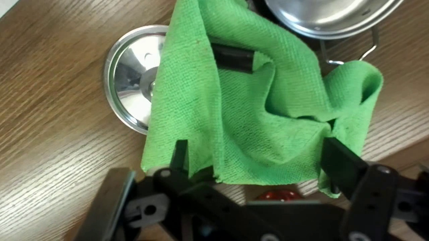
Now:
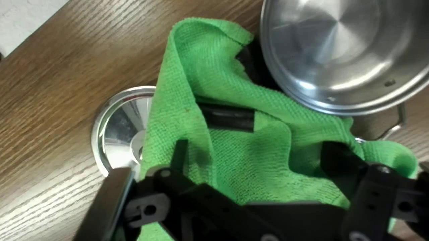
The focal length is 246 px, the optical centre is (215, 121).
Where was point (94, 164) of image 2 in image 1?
[107, 104]
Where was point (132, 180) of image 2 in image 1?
on the gripper
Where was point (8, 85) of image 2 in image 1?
[21, 28]
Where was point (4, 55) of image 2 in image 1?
out of view
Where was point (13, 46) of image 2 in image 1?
out of view
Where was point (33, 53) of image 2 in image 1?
out of view
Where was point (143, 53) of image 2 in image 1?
out of view
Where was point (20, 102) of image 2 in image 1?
[33, 45]
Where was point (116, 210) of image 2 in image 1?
on the gripper
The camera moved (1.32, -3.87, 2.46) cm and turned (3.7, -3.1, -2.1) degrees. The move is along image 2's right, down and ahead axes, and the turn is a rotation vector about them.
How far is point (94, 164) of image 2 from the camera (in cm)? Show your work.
Same point in image 1: (107, 104)
Lens distortion: small
Without the rotation = (107, 104) rotated by (-3.7, 3.1, 2.1) degrees = (123, 117)
Shift in y = 117 - 164 = -47 px
Pixels from centre = 117 - 121 = -4 px
Depth = (focal length * move down - pixels from centre * move ahead) / shift = (246 * (-3.87) - (-4) * 2.46) / (-47) = (-952.02 - (-9.84)) / (-47) = -942.18 / (-47) = 20.0 cm
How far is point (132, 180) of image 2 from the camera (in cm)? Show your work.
Same point in image 1: it moves with the camera, so can't triangulate
Depth by eye ≈ 10.9 cm
